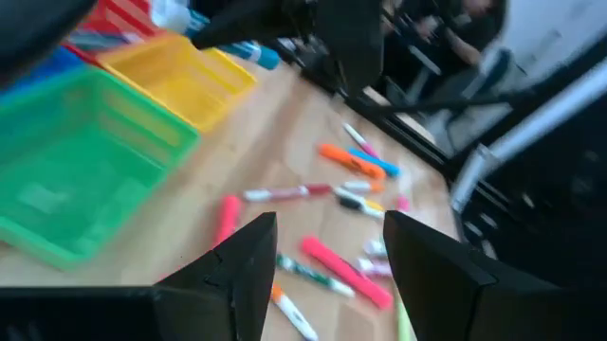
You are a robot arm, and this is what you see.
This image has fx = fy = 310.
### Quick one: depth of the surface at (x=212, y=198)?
Approx. 32.4cm

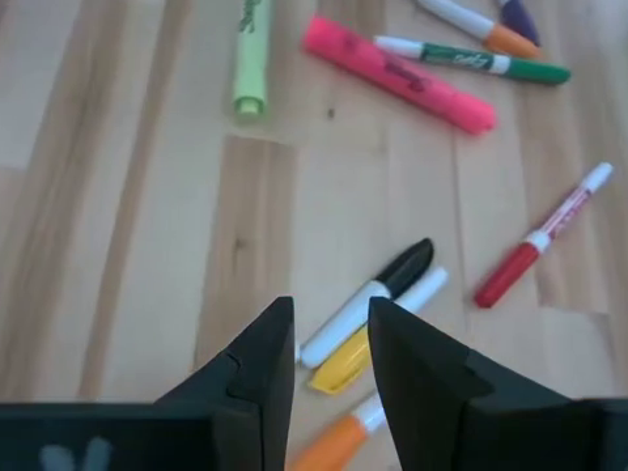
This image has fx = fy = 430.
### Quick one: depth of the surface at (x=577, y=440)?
Approx. 4.0cm

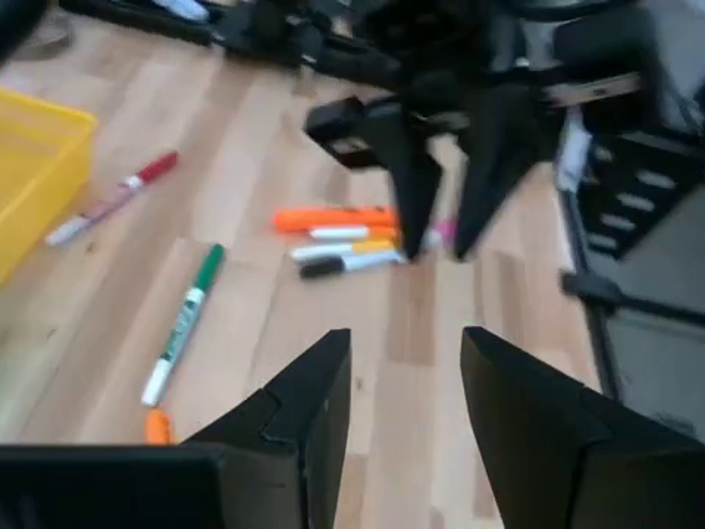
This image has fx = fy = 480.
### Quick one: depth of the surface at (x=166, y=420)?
Approx. 29.9cm

